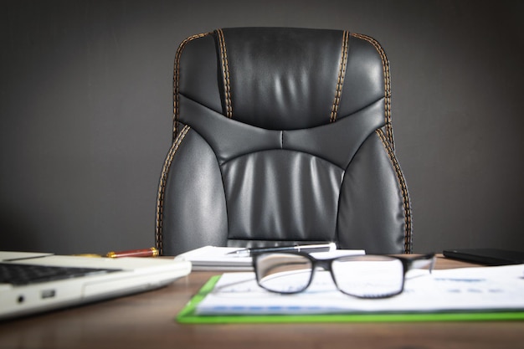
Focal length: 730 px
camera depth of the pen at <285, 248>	0.965 meters
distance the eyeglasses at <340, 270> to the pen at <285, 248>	0.309 meters
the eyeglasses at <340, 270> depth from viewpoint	0.659 meters
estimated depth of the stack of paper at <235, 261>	0.826 meters
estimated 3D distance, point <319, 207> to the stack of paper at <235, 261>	0.471 meters
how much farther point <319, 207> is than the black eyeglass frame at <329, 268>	0.616 meters
